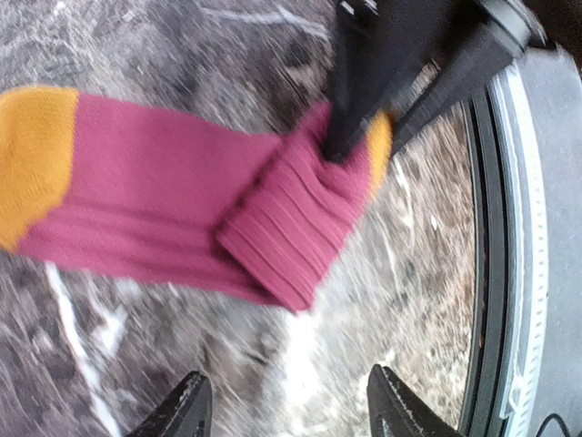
Quick one: depth of the surface at (506, 309)?
186mm

How far does the surface at (402, 15) lie from the point of view of this shot?
72mm

Depth reading at the surface at (286, 360)?
125mm

What's the front-to-back distance from the surface at (38, 268) to the surface at (359, 402), relative to the camera?
41mm

Which is the more distant of the surface at (488, 106) and the surface at (75, 313)?
the surface at (488, 106)

